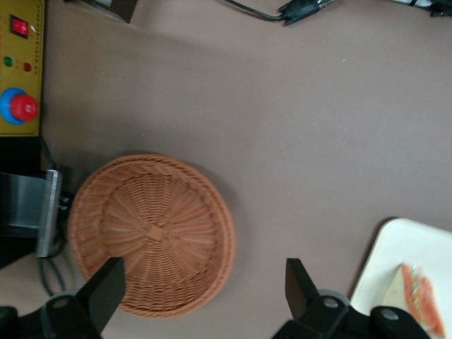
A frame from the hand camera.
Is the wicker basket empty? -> Yes, it's empty.
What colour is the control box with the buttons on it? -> The control box is yellow.
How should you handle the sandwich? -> Grip it gently by its sides so that it doesn't get squashed.
How far forward of the tool tip is the round reddish-brown wicker basket at 152,234, along the tool axis, in millimetres? Roughly is fine. -> About 322 mm.
How far must the fingertips go to be at the sandwich at 417,297, in millimetres? Roughly is fine. -> It's 441 mm.
Compute the distance from the fingertips to the red button at 21,106. Give it in millimetres. Roughly is fine. -> The fingertips are 428 mm from the red button at 21,106.
